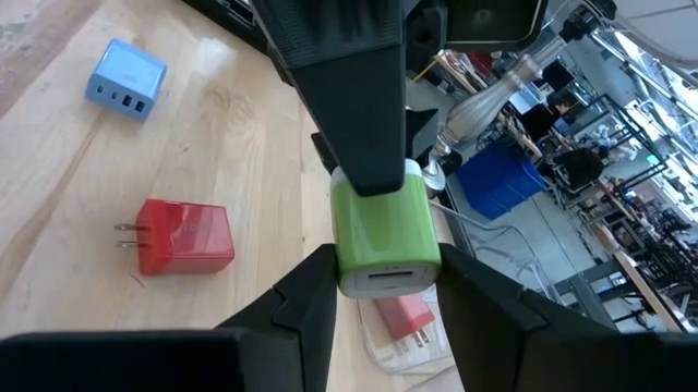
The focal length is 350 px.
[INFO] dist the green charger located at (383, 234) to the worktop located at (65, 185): 9.1 in
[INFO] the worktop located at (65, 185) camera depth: 8.8 in
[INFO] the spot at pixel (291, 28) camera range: 2.9 in
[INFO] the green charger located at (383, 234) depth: 3.6 in
